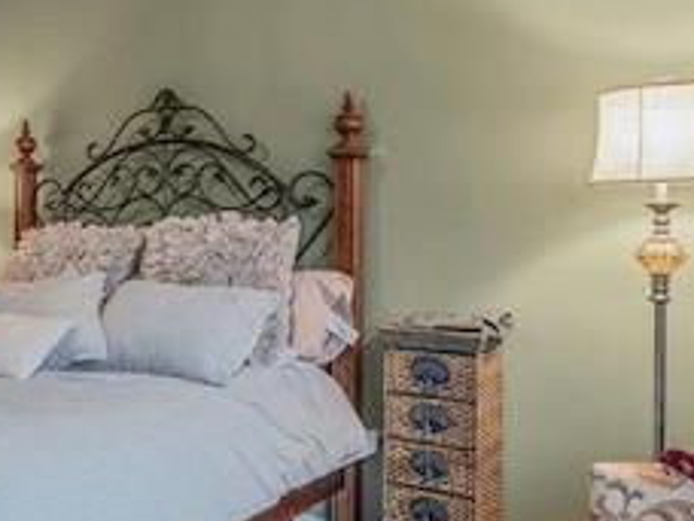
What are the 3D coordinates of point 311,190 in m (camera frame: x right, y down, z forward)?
(-0.15, -0.28, 3.59)

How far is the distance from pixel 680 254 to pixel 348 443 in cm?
117

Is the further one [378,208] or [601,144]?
[378,208]

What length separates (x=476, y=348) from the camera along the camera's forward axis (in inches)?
118

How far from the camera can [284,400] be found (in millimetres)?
2959

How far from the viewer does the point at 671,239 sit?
2.99 m

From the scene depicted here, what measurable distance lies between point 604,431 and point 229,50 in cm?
197

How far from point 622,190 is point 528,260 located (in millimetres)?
361

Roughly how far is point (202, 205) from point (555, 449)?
5.27 feet

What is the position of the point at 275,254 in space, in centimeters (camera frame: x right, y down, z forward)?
(-27, -2, 324)

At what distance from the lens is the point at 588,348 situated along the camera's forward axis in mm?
3233

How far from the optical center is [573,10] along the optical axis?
3.18 m

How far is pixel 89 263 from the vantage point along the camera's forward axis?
11.3 feet

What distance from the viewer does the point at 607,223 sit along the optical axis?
320 centimetres

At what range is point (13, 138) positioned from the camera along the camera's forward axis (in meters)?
4.27

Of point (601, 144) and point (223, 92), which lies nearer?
point (601, 144)

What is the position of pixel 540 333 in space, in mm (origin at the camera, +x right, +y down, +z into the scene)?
(606, 239, 3283)

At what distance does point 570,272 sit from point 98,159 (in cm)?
204

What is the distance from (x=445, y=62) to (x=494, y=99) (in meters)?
0.22

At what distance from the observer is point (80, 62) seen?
4051 millimetres

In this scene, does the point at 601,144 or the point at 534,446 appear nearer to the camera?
the point at 601,144
